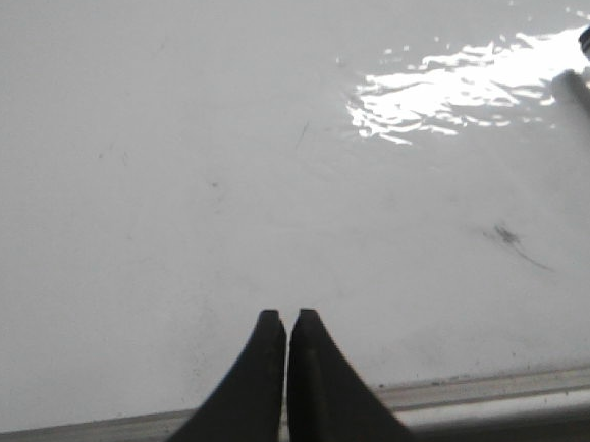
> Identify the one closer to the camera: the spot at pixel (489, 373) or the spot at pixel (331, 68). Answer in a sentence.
The spot at pixel (489, 373) is closer.
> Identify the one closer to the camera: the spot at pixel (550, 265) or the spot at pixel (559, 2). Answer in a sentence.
The spot at pixel (550, 265) is closer.
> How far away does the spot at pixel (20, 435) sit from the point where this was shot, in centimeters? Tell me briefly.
Close to 23.5cm.
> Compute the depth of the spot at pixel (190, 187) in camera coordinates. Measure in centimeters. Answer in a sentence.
It's 25.8cm away.
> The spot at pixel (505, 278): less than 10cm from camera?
no
